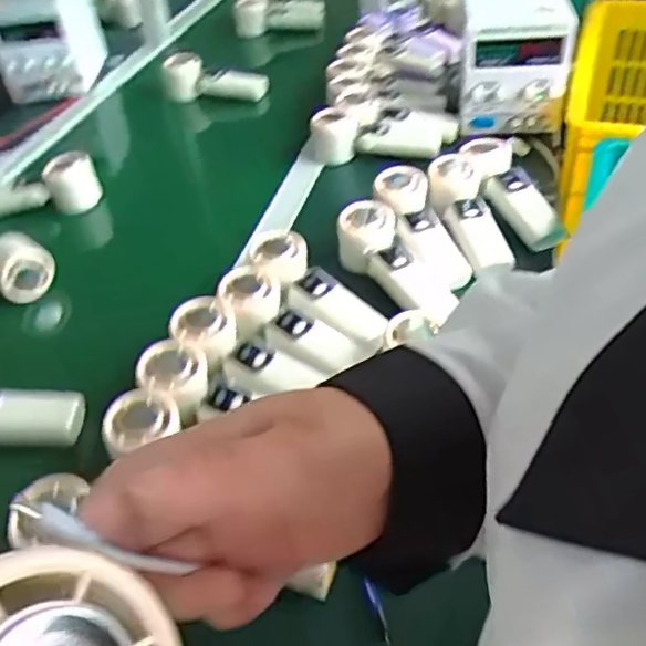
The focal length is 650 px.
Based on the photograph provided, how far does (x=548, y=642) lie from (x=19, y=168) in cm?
106.7

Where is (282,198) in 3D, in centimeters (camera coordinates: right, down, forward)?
(-5.3, -16.5, 86.3)

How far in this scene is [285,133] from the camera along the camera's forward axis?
1.112m

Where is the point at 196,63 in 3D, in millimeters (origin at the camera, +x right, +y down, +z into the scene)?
(-202, -413, 1041)

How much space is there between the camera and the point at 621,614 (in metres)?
0.141

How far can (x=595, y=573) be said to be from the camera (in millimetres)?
147

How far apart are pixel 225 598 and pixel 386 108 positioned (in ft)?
2.600

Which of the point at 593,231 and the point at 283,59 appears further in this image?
the point at 283,59

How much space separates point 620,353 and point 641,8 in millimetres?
1086

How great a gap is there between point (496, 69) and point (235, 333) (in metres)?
0.499

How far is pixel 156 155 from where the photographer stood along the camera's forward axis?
1235mm

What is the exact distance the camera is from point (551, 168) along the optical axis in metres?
0.856

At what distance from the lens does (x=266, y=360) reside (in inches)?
22.33

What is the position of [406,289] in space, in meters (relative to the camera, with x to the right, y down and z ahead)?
(0.082, -0.033, 0.642)

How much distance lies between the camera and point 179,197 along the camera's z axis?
1.281m

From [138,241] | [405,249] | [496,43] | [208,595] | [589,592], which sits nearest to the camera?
[589,592]

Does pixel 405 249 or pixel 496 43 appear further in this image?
pixel 496 43

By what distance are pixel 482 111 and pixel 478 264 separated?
301 mm

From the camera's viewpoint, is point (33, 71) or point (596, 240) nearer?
point (596, 240)

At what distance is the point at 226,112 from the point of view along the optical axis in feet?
3.515

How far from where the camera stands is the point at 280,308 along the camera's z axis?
0.614 metres

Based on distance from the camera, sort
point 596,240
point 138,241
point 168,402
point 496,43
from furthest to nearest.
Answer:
point 138,241
point 496,43
point 168,402
point 596,240

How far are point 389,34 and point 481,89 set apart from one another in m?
0.320
